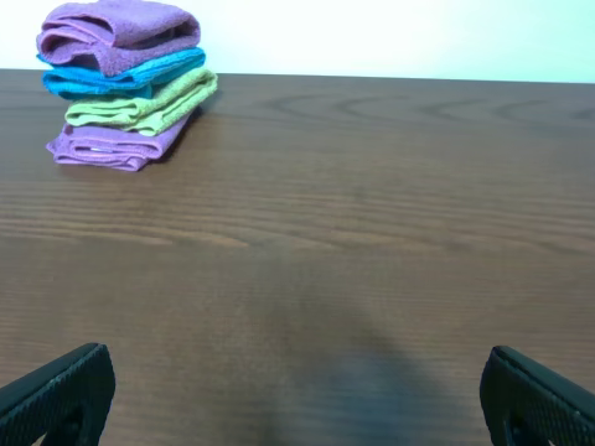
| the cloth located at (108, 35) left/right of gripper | left |
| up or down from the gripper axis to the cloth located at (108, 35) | up |
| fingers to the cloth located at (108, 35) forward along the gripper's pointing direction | 33.0 cm |
